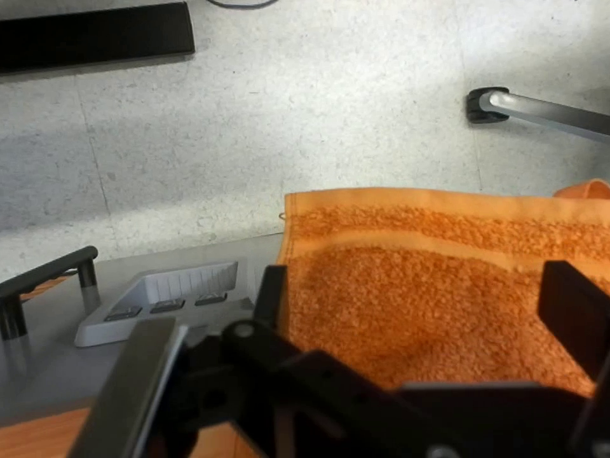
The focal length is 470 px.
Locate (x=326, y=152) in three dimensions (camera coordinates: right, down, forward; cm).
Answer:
(3.8, -12.8, 78.5)

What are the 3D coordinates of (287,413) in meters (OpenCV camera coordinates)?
(-0.003, 0.036, 0.090)

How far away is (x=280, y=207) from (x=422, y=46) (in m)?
0.37

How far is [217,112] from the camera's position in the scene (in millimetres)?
751

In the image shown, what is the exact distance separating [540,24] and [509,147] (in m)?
0.22

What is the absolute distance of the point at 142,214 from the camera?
75.3 cm

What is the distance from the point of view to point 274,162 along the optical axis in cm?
77.5

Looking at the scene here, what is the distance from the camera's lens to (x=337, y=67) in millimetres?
769

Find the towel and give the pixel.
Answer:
(442,319)

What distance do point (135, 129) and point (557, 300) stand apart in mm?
703

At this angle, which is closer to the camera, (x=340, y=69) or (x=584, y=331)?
(x=584, y=331)

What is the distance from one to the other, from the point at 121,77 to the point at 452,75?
0.54m

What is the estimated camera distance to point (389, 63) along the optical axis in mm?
780

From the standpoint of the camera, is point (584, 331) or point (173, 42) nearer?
point (584, 331)

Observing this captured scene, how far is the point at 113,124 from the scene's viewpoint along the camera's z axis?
72.6cm

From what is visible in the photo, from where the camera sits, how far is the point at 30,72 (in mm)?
675

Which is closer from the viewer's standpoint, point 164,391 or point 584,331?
point 164,391

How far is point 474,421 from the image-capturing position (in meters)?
0.08
